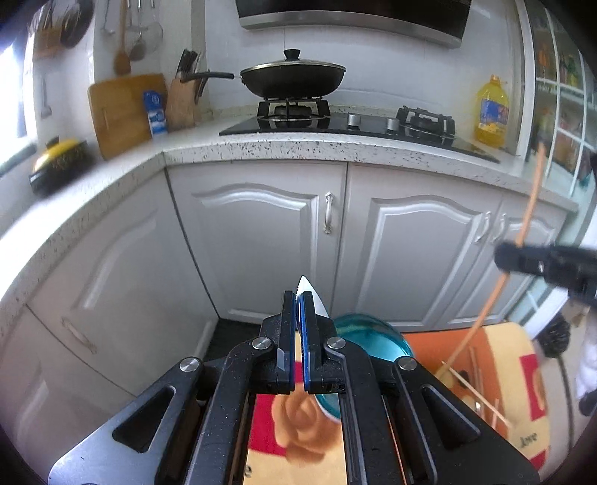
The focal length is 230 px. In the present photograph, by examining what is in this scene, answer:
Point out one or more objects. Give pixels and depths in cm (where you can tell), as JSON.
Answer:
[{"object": "teal glass container", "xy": [373, 336]}, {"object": "white spoon", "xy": [305, 286]}, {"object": "knife block", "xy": [183, 101], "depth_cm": 67.2}, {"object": "lidded wok", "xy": [293, 77], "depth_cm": 48.7}, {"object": "speckled counter", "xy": [261, 149], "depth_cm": 43.8}, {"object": "chopstick", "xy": [530, 202]}]

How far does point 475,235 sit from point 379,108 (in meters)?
0.664

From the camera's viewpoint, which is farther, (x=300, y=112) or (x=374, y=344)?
(x=300, y=112)

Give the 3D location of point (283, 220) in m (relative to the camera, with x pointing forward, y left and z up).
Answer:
(0.566, 0.029, 0.058)

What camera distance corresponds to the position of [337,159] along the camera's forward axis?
43.1cm

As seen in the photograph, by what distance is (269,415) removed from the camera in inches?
10.42

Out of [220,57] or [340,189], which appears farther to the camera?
[220,57]

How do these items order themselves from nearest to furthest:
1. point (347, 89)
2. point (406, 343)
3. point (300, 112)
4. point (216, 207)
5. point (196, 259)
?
point (406, 343), point (216, 207), point (300, 112), point (196, 259), point (347, 89)

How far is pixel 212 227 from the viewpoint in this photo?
2.004 ft

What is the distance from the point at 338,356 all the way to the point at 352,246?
21.05 inches

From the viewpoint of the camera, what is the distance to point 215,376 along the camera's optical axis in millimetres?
69

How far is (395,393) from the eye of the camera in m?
0.063

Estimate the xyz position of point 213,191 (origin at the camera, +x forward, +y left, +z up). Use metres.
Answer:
(0.541, 0.205, 0.131)

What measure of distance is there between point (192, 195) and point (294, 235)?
0.289 metres

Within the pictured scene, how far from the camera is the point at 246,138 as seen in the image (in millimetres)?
451

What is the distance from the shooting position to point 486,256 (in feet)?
1.775

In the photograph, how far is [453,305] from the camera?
27.46 inches

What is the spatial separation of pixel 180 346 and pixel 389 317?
0.733 meters
